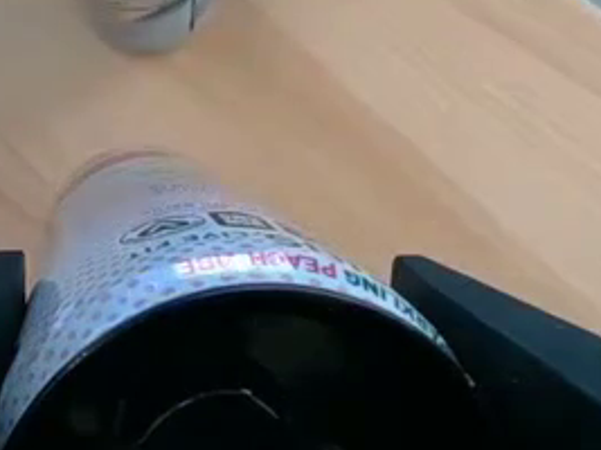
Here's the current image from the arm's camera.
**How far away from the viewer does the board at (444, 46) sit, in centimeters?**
28.5 centimeters

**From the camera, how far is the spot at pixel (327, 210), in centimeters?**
27.2 centimeters

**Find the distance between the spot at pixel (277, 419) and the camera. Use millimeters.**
76 millimeters

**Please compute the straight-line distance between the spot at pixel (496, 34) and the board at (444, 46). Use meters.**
0.020 meters

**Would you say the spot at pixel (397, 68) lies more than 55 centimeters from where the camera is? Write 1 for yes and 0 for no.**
0

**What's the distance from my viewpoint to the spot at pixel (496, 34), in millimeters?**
287 millimeters

